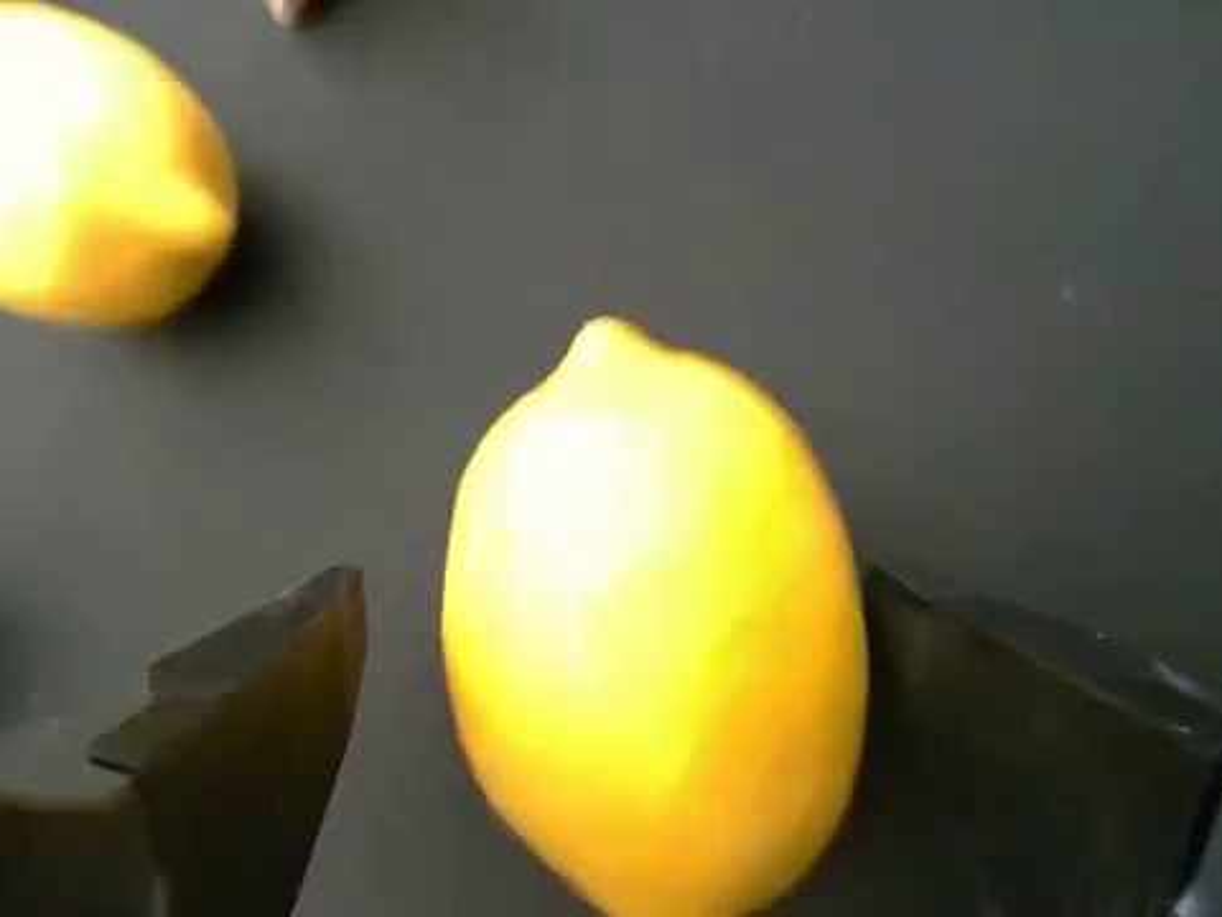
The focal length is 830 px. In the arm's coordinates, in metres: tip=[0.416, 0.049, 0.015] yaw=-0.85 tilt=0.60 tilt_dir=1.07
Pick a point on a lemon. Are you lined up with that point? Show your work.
Lemon: pixel (653, 625)
Where the gripper would land if lowered vertically: (610, 610)
Gap right in the image ≈ 0.009 m
Gap up in the image ≈ -0.002 m
Image right, in the arm's axes = (cos(yaw), sin(yaw)) = (cos(-0.85), sin(-0.85)) = (0.660, -0.751)
Image up, in the arm's axes = (-sin(yaw), cos(yaw)) = (0.751, 0.660)
Move = gap right × image right + gap up × image up = 0.009 × (0.660, -0.751) + (-0.002) × (0.751, 0.660) = (0.004, -0.008) m
Target = tip + move = (0.416, 0.049) + (0.004, -0.008) = (0.420, 0.041) m
Distance to move = √(0.004² + (-0.008)²) = 0.009 m
Lined up (within 0.02 m)? 0.009 < 0.02, so yes
